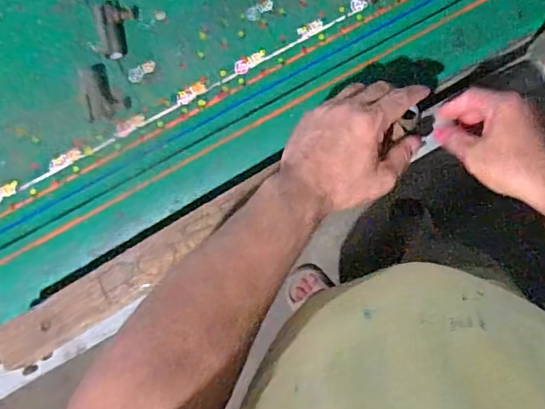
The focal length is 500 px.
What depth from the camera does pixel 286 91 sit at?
1.877ft

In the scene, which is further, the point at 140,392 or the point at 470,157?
the point at 470,157

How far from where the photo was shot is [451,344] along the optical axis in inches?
11.56

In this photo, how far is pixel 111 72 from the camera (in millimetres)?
605

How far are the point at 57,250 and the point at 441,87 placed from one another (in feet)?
1.51

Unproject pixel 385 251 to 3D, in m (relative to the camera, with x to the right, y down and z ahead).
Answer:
(0.127, 0.052, 0.545)

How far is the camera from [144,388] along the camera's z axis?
341 millimetres

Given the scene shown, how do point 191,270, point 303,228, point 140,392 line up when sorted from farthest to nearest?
1. point 303,228
2. point 191,270
3. point 140,392

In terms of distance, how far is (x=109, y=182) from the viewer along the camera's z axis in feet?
2.01

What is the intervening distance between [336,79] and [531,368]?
38.7 centimetres

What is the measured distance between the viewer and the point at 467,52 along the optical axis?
53.9cm

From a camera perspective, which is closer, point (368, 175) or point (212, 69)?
point (368, 175)

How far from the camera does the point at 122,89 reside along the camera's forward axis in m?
0.60

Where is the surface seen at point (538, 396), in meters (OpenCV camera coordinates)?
(0.138, 0.101, 0.243)

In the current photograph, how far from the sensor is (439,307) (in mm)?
331

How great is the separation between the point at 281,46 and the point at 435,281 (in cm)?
33.6

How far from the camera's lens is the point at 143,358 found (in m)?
0.35

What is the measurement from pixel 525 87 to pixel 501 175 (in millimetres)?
165

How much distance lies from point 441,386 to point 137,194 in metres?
0.43

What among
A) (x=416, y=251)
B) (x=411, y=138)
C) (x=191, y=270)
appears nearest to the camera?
(x=191, y=270)

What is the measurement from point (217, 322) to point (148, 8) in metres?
0.41

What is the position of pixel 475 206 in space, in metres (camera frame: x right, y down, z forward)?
(0.215, 0.003, 0.498)
